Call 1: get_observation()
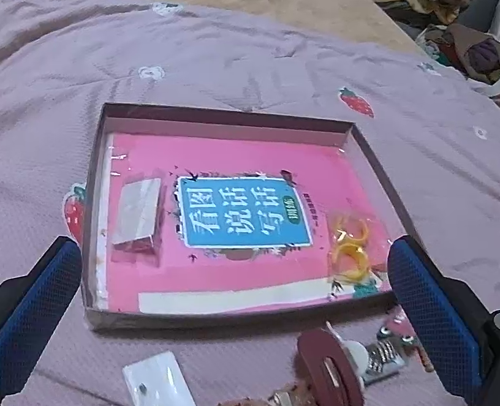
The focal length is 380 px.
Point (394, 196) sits 39.2 cm from the camera.
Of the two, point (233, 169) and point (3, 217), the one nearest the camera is point (3, 217).
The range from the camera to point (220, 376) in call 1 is 25.9 cm.
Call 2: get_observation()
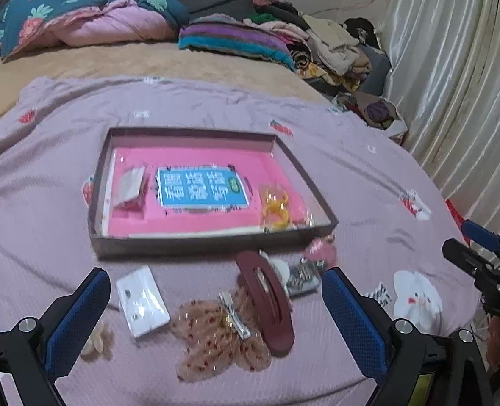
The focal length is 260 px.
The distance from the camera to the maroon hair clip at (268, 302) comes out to 23.5 cm.
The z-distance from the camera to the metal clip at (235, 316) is 21.6 cm.
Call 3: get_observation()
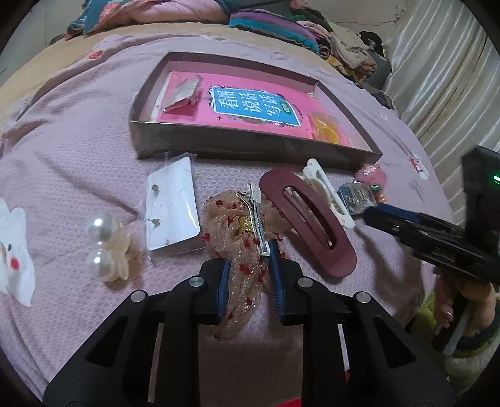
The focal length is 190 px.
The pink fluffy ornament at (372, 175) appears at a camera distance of 19.6 cm.
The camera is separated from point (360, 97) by 52.2 cm.
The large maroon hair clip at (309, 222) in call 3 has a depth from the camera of 12.6 cm.
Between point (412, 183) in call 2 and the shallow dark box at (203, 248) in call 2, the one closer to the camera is the shallow dark box at (203, 248) in call 2.
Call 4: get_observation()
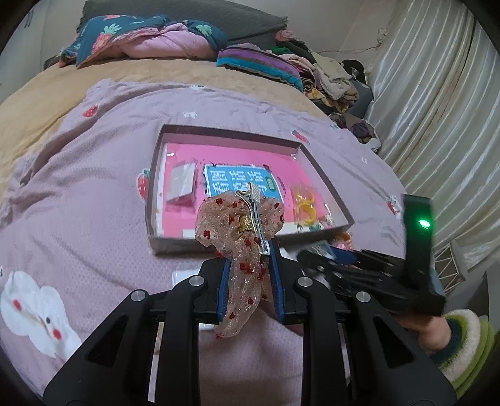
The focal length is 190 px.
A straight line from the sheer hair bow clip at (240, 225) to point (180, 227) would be 14.6 cm long.
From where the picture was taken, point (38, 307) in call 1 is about 8.1 cm away.
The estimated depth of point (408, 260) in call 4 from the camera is 11.5 cm.
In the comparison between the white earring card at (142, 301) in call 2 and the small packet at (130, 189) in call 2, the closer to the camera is the white earring card.
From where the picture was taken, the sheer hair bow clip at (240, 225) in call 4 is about 10.7 cm away.
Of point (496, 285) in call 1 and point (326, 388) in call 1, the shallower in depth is point (326, 388) in call 1.
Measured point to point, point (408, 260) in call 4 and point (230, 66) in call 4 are 122.5 cm apart.
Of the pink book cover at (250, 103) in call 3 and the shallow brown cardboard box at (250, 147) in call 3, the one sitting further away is the pink book cover.
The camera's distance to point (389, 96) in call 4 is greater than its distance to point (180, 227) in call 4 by 109.7 cm.
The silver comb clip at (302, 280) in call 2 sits 28.5 cm from the camera.
